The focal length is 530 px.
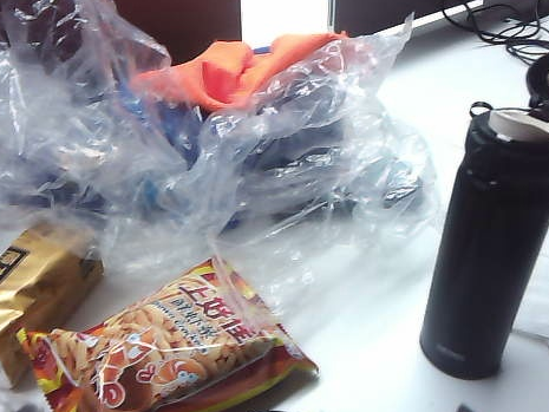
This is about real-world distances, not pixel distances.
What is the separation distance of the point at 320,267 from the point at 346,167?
10.0cm

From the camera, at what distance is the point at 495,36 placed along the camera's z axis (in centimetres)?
105.0

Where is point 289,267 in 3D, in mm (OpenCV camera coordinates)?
(15, 59, 508)

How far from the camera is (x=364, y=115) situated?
50.4 centimetres

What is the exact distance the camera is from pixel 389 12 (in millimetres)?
1001

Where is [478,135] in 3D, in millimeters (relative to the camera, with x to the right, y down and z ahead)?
(120, -41, 311)

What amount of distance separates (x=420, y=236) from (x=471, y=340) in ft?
0.586

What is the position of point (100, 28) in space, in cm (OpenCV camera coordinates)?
(-13.6, -14.0, 43.1)

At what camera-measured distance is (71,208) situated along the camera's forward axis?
44.8cm

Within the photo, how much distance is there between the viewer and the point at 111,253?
18.64 inches

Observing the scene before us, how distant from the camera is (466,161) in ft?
1.067

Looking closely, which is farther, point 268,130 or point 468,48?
point 468,48

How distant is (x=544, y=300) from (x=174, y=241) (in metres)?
0.331

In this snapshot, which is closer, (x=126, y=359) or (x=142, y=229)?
(x=126, y=359)

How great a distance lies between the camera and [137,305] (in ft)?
1.355

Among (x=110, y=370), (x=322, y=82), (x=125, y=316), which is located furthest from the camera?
(x=322, y=82)

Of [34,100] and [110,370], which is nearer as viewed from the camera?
[110,370]

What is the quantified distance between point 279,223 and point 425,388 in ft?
0.690

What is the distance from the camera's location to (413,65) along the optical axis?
0.934 m

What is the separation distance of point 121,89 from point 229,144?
102 millimetres

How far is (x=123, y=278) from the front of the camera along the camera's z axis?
1.653 feet

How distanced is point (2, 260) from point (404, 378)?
331 mm

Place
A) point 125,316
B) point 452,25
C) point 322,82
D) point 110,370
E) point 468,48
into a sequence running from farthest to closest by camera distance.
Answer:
point 452,25 → point 468,48 → point 322,82 → point 125,316 → point 110,370
